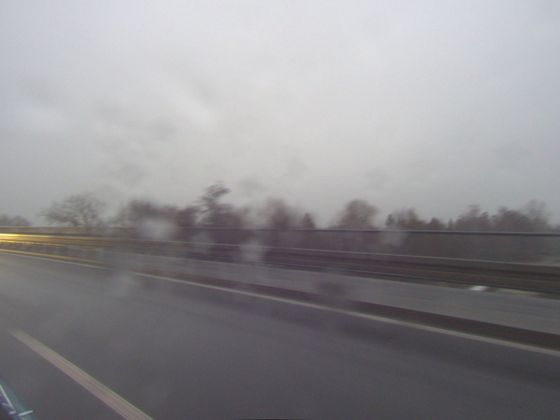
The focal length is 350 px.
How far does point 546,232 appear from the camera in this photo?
534cm

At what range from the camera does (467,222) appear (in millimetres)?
5984

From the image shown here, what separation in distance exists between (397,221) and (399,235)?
0.30 meters

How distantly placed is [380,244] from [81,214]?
5816 centimetres

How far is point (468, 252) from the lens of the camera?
5.89 metres

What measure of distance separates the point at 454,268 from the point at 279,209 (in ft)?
102

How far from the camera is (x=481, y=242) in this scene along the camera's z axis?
592 centimetres

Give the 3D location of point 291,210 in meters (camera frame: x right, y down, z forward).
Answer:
(1.13, 0.07, 35.05)

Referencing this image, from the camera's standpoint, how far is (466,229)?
6083 mm

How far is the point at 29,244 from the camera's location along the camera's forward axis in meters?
19.2

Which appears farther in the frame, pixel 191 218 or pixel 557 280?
pixel 191 218

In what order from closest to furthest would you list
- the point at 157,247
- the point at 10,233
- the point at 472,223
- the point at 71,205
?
1. the point at 472,223
2. the point at 157,247
3. the point at 10,233
4. the point at 71,205

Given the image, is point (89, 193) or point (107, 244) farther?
point (89, 193)

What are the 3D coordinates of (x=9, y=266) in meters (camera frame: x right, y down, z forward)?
(-8.30, 1.69, 10.58)

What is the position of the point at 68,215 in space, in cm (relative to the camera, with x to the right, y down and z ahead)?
(-3367, 84, 5487)

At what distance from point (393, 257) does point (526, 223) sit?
217 cm

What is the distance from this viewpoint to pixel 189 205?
32.1 m

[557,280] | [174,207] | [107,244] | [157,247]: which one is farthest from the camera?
[174,207]

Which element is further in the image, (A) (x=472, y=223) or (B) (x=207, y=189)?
(B) (x=207, y=189)

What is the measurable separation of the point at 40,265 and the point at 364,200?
5700cm

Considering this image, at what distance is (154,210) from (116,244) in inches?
2153

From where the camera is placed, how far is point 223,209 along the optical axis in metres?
37.4

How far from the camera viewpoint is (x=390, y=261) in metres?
5.60
